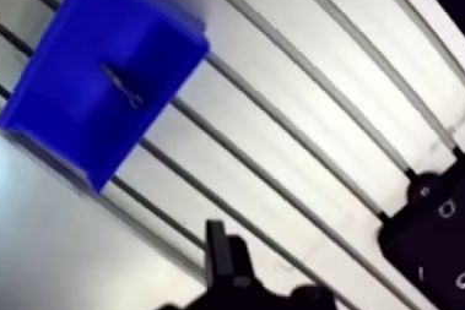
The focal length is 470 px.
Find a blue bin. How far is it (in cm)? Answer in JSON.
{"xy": [124, 47], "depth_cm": 38.3}
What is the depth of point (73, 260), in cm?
49.1
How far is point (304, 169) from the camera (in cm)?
42.0
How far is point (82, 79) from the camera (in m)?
0.40
